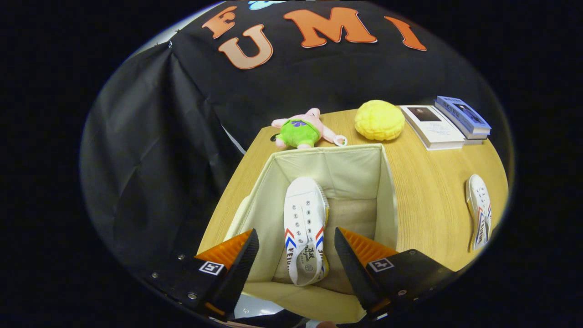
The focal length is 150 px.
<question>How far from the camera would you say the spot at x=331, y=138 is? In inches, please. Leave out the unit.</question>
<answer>19.2</answer>
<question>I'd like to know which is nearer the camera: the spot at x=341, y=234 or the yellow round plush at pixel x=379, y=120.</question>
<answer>spot at x=341, y=234</answer>
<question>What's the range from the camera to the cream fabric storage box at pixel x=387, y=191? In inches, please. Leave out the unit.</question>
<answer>6.8</answer>
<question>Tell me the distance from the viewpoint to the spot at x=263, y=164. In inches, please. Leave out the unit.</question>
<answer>22.6</answer>
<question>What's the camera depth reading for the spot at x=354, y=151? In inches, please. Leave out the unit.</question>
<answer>8.7</answer>
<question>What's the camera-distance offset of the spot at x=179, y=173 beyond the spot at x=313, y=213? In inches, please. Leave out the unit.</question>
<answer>15.2</answer>
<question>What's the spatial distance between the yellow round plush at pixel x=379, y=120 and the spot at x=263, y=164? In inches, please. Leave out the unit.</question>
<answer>17.5</answer>
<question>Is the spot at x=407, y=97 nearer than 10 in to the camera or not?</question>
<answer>no</answer>
